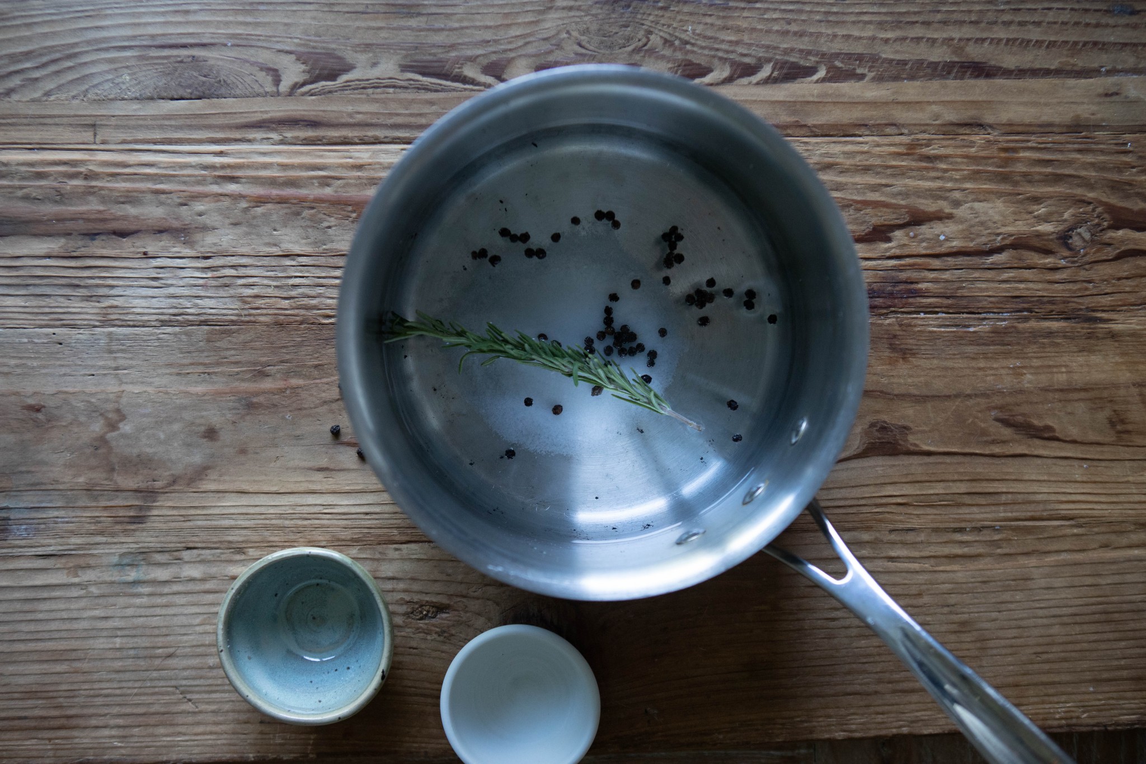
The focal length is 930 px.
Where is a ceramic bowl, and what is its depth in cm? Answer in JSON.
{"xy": [306, 636], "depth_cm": 39.7}
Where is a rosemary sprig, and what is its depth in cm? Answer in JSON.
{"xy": [539, 359], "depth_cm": 37.2}
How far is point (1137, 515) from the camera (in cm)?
40.5
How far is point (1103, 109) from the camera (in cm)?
41.1
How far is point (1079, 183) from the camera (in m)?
0.409
